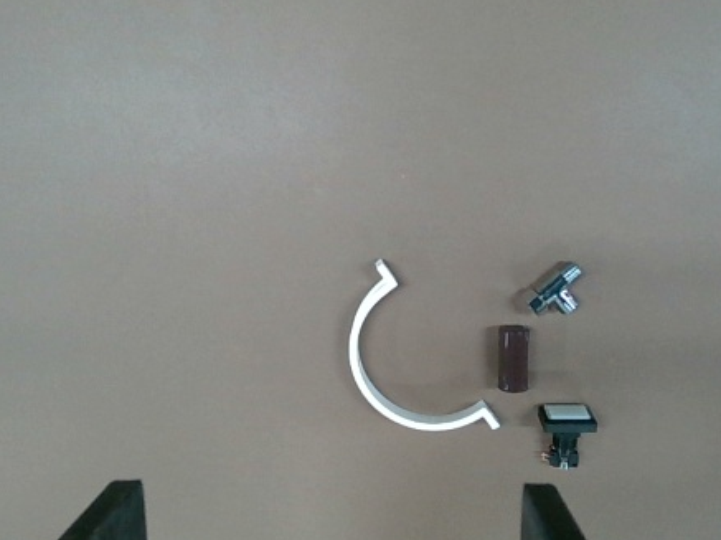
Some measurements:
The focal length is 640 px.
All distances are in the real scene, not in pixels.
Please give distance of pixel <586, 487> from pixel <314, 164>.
42.8 cm
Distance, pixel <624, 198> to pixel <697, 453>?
27.1 cm
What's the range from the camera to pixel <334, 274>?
63.0 cm
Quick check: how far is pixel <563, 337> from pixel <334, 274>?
23.4 cm
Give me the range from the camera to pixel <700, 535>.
64.8 cm
